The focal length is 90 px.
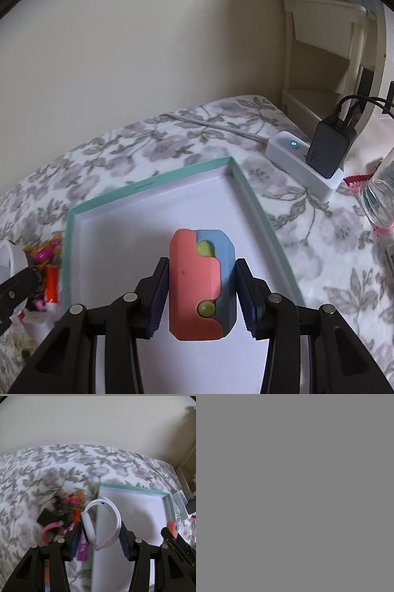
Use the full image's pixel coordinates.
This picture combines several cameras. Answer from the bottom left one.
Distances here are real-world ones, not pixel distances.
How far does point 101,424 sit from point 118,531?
39.7cm

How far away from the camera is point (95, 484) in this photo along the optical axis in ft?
0.87

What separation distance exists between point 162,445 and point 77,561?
569mm

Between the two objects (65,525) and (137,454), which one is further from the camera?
(137,454)

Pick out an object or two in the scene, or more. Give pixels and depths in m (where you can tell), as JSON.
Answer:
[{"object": "grey flower-pattern cover", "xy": [23, 480], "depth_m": 0.256}, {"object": "pink ring-shaped band", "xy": [52, 528]}]

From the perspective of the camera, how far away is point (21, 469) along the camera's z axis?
0.28 meters

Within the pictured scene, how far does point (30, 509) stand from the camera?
209 mm

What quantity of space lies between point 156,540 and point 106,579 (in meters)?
0.16

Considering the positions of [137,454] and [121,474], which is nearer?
[121,474]

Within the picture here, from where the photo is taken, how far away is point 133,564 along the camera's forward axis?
0.520 feet

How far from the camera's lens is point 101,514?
220 mm

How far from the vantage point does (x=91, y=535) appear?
9.7 cm

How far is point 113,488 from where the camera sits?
244 mm

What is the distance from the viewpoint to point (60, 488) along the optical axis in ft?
0.82

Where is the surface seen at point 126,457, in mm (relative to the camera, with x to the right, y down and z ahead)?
(113, -149, 345)

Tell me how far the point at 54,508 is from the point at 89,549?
0.13 m

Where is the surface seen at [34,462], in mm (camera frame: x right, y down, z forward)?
(-260, -134, 302)
